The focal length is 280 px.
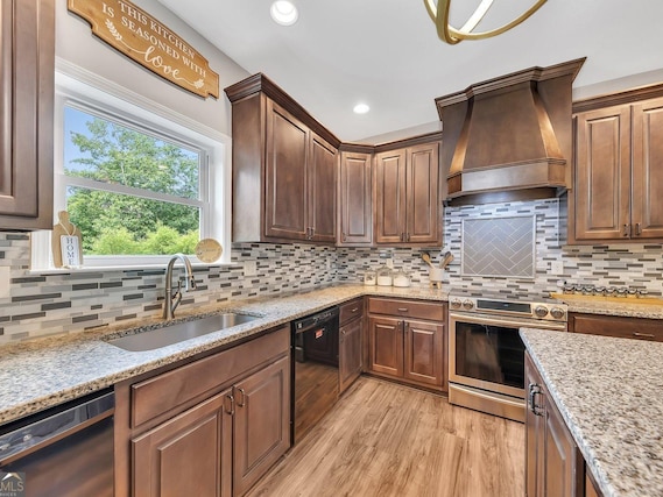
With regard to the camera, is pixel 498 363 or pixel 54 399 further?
pixel 498 363

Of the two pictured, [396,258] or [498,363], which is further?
[396,258]

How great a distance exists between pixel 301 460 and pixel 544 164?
104 inches

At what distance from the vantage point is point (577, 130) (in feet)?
7.60

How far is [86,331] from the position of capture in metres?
1.35

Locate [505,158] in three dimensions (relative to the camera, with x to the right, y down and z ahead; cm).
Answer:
(135, -70, 224)

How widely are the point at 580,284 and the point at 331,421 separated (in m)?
2.48

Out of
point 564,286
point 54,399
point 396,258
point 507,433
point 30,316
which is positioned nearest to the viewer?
point 54,399

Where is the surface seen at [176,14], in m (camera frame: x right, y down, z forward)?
(-1.01, -1.53, 1.81)

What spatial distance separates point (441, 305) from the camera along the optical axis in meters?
2.58

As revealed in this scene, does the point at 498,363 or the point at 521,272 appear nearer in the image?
the point at 498,363

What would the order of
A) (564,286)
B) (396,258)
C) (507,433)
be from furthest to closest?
(396,258) → (564,286) → (507,433)

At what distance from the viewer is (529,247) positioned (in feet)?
9.08

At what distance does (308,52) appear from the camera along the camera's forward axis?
211 centimetres

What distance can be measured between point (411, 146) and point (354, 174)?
665mm

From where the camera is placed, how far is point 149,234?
5.82 ft

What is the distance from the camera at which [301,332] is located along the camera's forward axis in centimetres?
186

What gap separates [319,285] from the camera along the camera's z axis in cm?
338

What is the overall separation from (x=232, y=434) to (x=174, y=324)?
668 millimetres

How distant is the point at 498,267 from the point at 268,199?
236 cm

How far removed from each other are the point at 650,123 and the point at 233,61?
3172 millimetres

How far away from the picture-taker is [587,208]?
232 cm

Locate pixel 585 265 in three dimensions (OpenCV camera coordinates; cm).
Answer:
(225, 16, 257)
